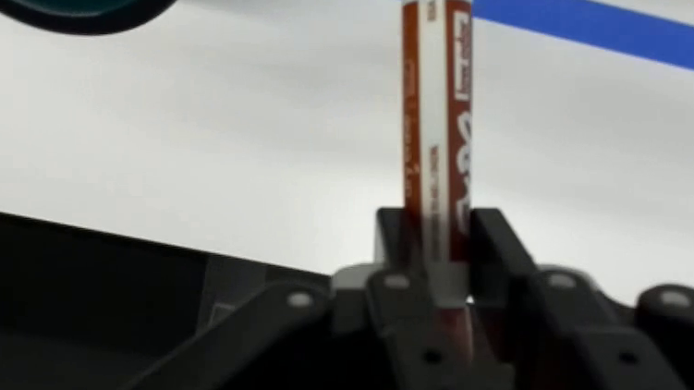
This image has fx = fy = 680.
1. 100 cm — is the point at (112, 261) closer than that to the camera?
yes
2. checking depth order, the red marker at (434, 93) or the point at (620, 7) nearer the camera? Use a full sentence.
Looking at the red marker at (434, 93) and the point at (620, 7), the camera sits closer to the red marker at (434, 93).
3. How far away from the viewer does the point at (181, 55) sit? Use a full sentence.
From where the picture was taken, the point at (181, 55) is about 36.2 cm away.
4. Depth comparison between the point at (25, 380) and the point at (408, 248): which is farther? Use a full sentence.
Looking at the point at (25, 380) and the point at (408, 248), the one further back is the point at (25, 380).
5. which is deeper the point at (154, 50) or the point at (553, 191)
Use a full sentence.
Of the pair the point at (154, 50) and the point at (553, 191), the one farther out is the point at (553, 191).
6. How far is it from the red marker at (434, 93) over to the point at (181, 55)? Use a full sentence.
The vector from the red marker at (434, 93) to the point at (181, 55) has a length of 23.6 cm.
